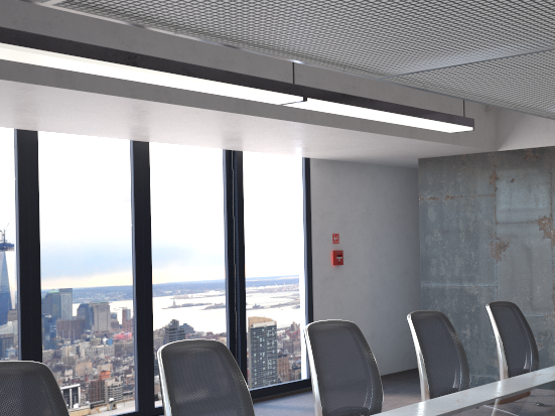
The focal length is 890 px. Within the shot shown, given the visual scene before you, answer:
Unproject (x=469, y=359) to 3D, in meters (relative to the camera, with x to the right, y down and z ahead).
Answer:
(2.07, 1.63, 9.44)

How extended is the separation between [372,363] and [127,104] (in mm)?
2431

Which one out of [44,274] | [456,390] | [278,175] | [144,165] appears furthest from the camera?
[278,175]

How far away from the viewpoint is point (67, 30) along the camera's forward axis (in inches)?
215

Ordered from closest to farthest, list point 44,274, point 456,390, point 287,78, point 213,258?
point 456,390
point 287,78
point 44,274
point 213,258

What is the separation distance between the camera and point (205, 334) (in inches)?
346

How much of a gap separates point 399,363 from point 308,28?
8.44 m

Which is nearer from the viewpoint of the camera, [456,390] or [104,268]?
[456,390]

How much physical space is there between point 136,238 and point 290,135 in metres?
1.71

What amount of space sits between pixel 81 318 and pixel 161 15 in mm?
5264

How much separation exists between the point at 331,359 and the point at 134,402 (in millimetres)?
3864

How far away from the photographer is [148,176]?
834 cm

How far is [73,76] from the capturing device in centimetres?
548

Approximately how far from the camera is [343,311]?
10222mm

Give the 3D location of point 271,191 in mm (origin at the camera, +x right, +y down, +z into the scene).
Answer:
(-59, -168, 9475)

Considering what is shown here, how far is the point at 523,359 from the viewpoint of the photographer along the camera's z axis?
598 centimetres

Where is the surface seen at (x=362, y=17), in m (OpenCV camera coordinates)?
(0.28, -0.62, 2.92)

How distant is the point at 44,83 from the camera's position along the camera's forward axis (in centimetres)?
533

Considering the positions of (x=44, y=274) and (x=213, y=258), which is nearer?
(x=44, y=274)

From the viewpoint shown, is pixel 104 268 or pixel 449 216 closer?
pixel 104 268

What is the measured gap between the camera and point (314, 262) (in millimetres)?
9887

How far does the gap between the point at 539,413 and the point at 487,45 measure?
6.11 feet

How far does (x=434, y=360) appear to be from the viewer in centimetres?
521
